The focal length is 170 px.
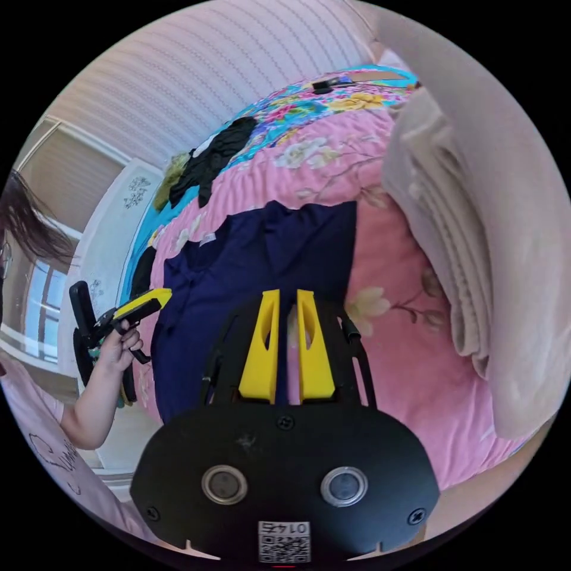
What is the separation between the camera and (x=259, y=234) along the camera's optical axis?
1.034ft

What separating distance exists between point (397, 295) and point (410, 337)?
0.052 m

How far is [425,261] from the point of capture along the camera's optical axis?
16.6cm

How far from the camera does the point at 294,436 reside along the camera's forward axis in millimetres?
40

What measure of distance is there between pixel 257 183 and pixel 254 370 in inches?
16.77

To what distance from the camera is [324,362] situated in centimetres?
7.0

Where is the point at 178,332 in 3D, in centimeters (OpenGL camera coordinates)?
(-28.3, -10.4, -37.6)

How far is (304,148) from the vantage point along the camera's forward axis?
1.021ft

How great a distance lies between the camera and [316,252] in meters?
0.244

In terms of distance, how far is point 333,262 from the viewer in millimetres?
228

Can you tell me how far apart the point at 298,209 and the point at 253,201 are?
13.5 centimetres

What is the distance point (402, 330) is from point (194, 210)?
706mm

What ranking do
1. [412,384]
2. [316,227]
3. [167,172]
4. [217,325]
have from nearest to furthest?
1. [412,384]
2. [316,227]
3. [217,325]
4. [167,172]

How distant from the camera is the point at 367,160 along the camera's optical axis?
0.759 ft

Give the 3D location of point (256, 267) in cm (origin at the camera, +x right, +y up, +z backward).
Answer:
(-5.7, 4.6, -30.2)

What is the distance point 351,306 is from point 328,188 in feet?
0.695

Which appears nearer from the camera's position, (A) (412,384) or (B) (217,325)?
(A) (412,384)

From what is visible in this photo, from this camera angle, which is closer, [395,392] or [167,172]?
[395,392]

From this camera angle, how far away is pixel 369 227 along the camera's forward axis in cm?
21.5

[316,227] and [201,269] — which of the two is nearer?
[316,227]

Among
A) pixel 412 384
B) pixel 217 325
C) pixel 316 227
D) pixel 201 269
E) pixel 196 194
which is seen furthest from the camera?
pixel 196 194

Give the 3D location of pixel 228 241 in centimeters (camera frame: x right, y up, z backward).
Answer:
(-13.4, 11.6, -35.8)

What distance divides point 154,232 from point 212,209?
0.651 meters
